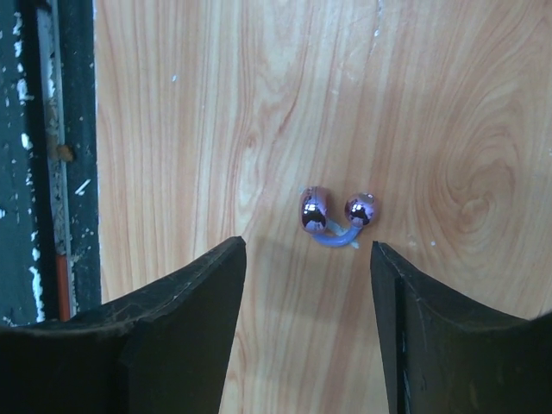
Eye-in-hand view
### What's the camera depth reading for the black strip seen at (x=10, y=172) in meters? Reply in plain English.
That's 0.182 m.

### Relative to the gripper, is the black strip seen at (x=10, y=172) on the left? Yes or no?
Yes

